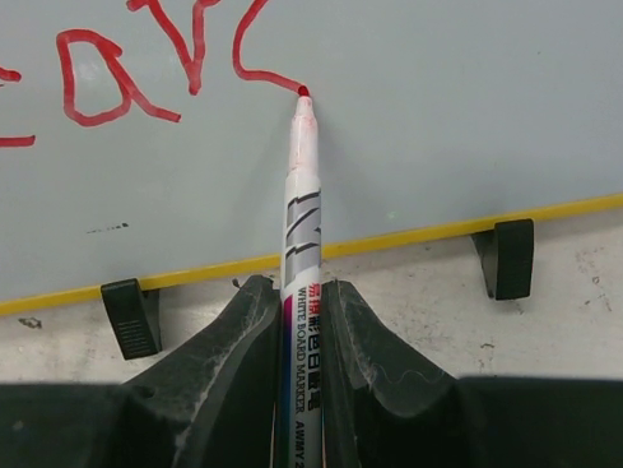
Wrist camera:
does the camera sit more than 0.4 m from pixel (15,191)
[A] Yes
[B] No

B

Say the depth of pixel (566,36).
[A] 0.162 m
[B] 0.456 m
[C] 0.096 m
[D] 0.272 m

A

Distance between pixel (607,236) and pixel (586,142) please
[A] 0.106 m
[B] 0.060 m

B

